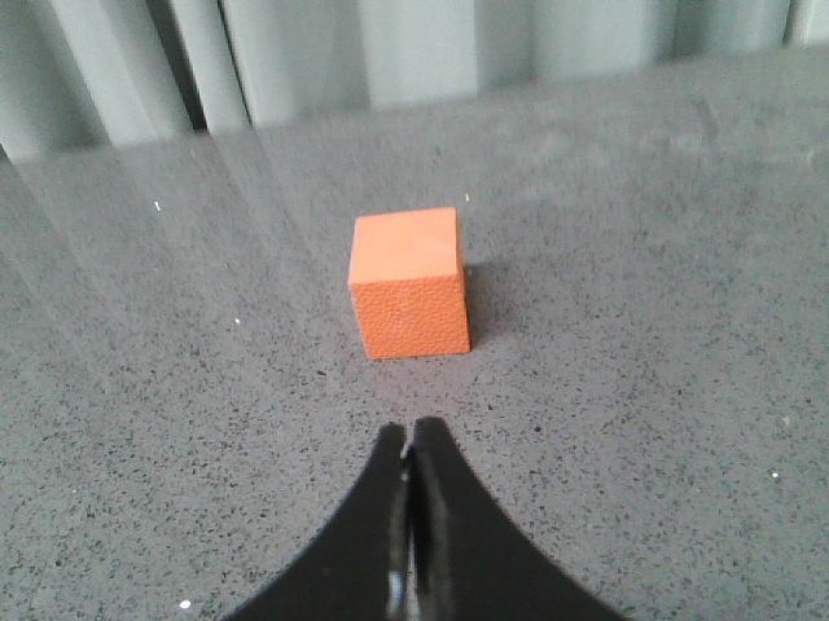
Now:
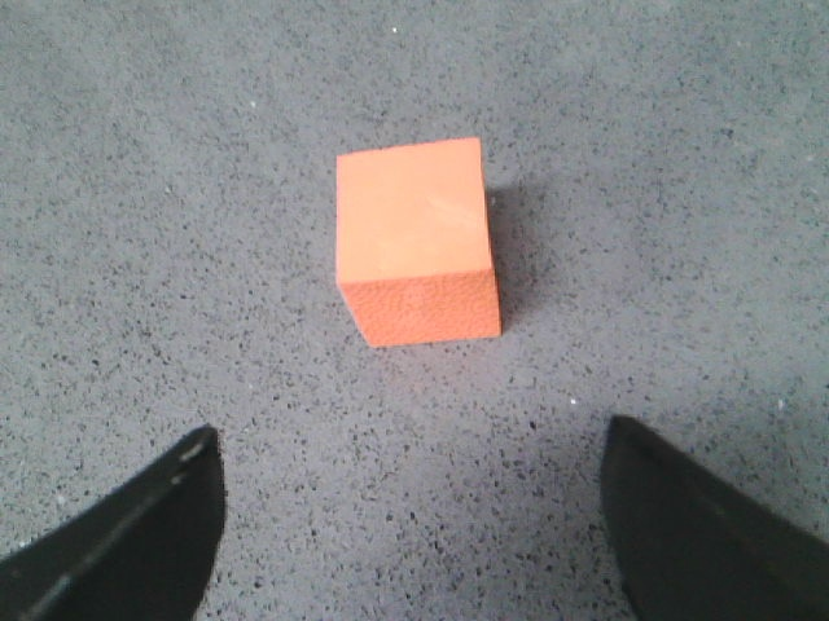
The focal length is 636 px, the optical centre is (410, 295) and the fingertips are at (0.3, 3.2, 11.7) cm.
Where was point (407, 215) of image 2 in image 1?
[402, 246]
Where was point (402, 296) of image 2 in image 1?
[394, 300]
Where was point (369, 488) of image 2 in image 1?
[360, 449]
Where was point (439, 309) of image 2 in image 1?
[422, 316]
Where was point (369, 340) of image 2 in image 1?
[369, 352]
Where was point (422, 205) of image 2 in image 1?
[413, 241]
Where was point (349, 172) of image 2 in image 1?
[365, 226]
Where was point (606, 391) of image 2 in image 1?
[548, 385]
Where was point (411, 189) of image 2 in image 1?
[406, 233]
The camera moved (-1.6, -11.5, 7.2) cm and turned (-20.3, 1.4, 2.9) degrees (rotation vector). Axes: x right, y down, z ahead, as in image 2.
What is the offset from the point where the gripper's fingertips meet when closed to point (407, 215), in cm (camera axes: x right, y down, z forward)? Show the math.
In image 1: (402, 246)
Lens distortion: small
Without the rotation = (402, 246) rotated by (20.3, -1.4, -2.9) degrees = (376, 3)
Disparity in y = 3 - 215 = -212 px
Pixels from centre = 3 - 295 = -292 px
Depth = (focal length * move down - pixels from centre * move ahead) / disparity = (636 * (-11.5) - (-292) * 7.2) / (-212) = (-7314 - (-2102.4)) / (-212) = -5211.6 / (-212) = 24.6 cm
Right of the camera = (x - centre x) * depth / focal length = (407 - 410) * 24.6 / 636 = -0.1 cm
Down from the camera = (y - centre y) * depth / focal length = (215 - 295) * 24.6 / 636 = -3.1 cm
From the fingertips = (right, down, depth) - fingertips = (-0.1, -3.1, 24.6) - (0.3, 3.2, 11.7) = (-0.4, -6.3, 12.9) cm
Between the fingers? no
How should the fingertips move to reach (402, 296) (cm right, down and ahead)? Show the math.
In image 1: (394, 300)
Lens distortion: small
Without the rotation = (394, 300) rotated by (20.3, -1.4, -2.9) degrees = (371, 67)
Disparity in y = 67 - 296 = -229 px
Pixels from centre = 67 - 295 = -228 px
Depth = (focal length * move down - pixels from centre * move ahead) / disparity = (636 * (-11.5) - (-228) * 7.2) / (-229) = (-7314 - (-1641.6)) / (-229) = -5672.4 / (-229) = 24.8 cm
Right of the camera = (x - centre x) * depth / focal length = (402 - 410) * 24.8 / 636 = -0.3 cm
Down from the camera = (y - centre y) * depth / focal length = (296 - 295) * 24.8 / 636 = 0.0 cm
From the fingertips = (right, down, depth) - fingertips = (-0.3, 0.0, 24.8) - (0.3, 3.2, 11.7) = (-0.6, -3.2, 13.1) cm
Between the fingers? no
